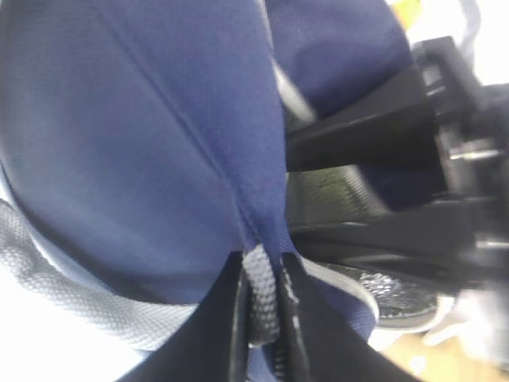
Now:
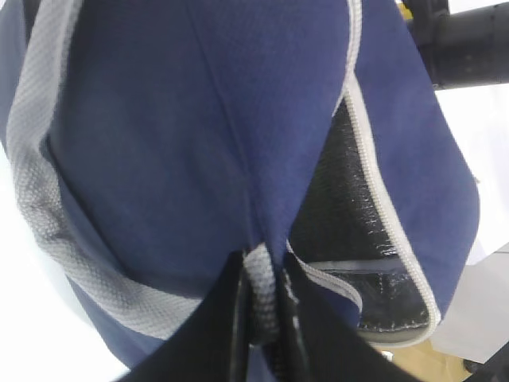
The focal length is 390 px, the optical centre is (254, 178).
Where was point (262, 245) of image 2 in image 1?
moved
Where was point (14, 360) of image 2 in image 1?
out of view
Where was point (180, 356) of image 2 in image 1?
on the gripper
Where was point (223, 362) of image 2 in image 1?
on the gripper
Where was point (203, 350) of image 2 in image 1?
on the gripper
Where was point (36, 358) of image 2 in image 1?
out of view
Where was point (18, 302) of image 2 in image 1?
out of view
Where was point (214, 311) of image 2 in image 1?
on the gripper
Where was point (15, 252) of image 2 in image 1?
out of view
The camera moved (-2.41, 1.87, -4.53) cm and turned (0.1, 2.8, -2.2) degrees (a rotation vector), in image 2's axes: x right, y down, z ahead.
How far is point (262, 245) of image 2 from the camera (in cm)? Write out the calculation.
Same point in image 1: it moved, so can't triangulate
Depth ~ 9.7 cm
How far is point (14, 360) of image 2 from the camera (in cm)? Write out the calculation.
Same point in image 1: out of view, so can't triangulate
Depth ~ 22.5 cm
